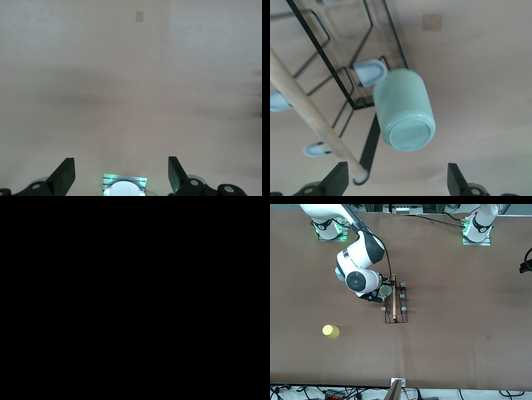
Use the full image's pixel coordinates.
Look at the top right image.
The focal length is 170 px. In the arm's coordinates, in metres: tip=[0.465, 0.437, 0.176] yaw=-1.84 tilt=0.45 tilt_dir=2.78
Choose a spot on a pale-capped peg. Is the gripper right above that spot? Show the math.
Pale-capped peg: pixel (369, 71)
Where the gripper would land: (402, 136)
Error right in the image: about -0.024 m
Error up in the image: about 0.086 m
Image right, in the arm's axes = (cos(yaw), sin(yaw)) = (cos(-1.84), sin(-1.84)) = (-0.266, -0.964)
Image up, in the arm's axes = (-sin(yaw), cos(yaw)) = (0.964, -0.266)
Move = error right * image right + error up * image up = -0.024 * (-0.266, -0.964) + 0.086 * (0.964, -0.266) = (0.089, 0.000) m
Target = tip + move = (0.465, 0.437) + (0.089, 0.000) = (0.554, 0.437) m
Length of the move = sqrt(0.089^2 + 0.000^2) = 0.089 m
Lined up (within 0.02 m)? 0.089 >= 0.02, so no
